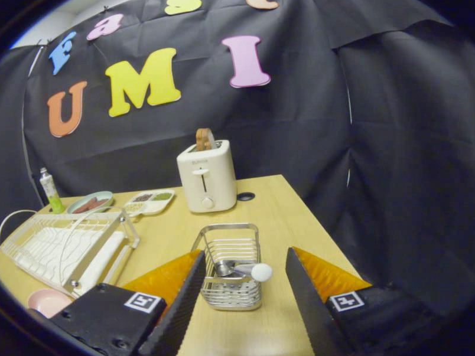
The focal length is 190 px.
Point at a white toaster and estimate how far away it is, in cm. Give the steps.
Location: (206, 166)
Endpoints: (181, 182), (234, 172)
Apparent size = sqrt((234 - 181)**2 + (182 - 172)**2) = 54 px
Real size ~ 12.3 cm
Distance from the camera = focal length * real size / apparent size = 190 * 12.3 / 54 = 43.3 cm
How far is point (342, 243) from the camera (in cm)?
87.8
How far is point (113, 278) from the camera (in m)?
0.22
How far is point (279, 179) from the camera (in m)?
0.59
